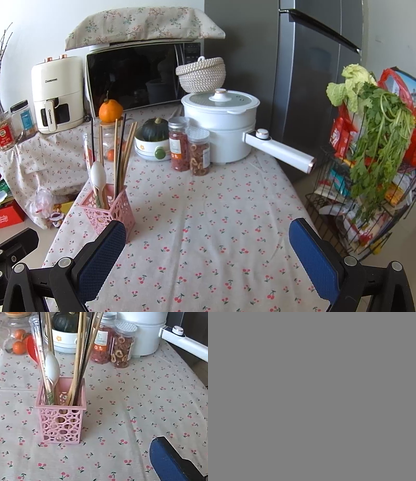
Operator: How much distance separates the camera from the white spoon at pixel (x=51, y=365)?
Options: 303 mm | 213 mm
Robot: 303 mm
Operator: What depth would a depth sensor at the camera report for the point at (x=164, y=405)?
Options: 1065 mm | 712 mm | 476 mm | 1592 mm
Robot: 476 mm
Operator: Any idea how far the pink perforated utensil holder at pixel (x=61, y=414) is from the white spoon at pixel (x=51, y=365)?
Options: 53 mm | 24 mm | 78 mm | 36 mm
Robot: 78 mm
